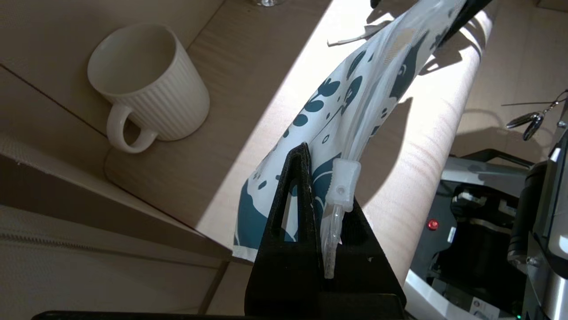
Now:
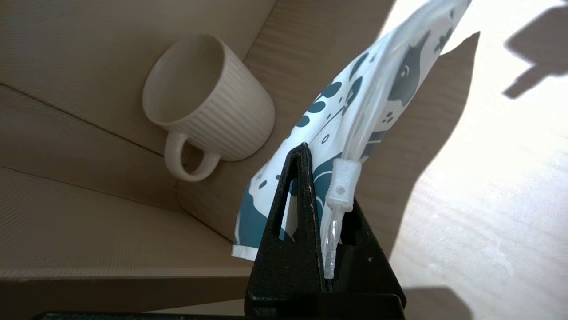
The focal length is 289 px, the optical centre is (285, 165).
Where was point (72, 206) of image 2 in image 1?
[30, 151]
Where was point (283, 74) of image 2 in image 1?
[219, 72]
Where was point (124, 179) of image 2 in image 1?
[55, 144]
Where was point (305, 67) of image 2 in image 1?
[238, 69]
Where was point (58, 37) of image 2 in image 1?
out of view
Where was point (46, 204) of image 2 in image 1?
[11, 143]
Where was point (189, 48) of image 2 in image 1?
[139, 34]
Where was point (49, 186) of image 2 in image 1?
out of view
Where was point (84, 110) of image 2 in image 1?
[26, 69]
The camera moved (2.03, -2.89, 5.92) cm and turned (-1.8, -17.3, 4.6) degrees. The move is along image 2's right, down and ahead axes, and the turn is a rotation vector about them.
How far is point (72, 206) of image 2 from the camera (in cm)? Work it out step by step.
In image 1: (30, 151)
Lens distortion: small
Without the rotation = (30, 151) rotated by (1.8, 17.3, -4.6) degrees = (155, 159)
Disparity in x = 155 - 72 = 83 px
Pixels from centre = 155 - 285 = -130 px
Depth = (focal length * move right - pixels from centre * move ahead) / disparity = (289 * 2.03 - (-130) * 5.92) / 83 = (586.67 - (-769.6)) / 83 = 1356.27 / 83 = 16.3 cm
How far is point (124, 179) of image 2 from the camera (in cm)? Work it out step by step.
In image 1: (55, 144)
Lens distortion: small
Without the rotation = (55, 144) rotated by (1.8, 17.3, -4.6) degrees = (171, 151)
Disparity in x = 171 - 124 = 47 px
Pixels from centre = 171 - 285 = -114 px
Depth = (focal length * move right - pixels from centre * move ahead) / disparity = (289 * 2.03 - (-114) * 5.92) / 47 = (586.67 - (-674.88)) / 47 = 1261.55 / 47 = 26.8 cm
